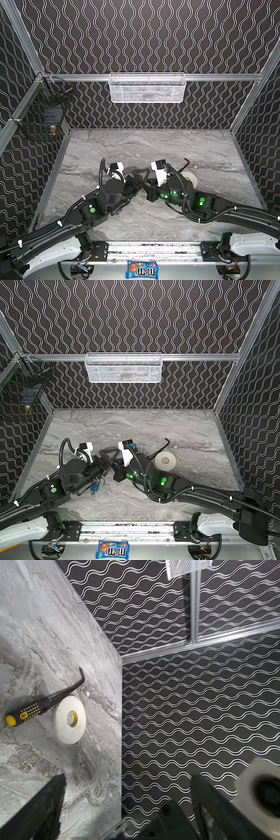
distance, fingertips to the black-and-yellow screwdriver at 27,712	266 mm
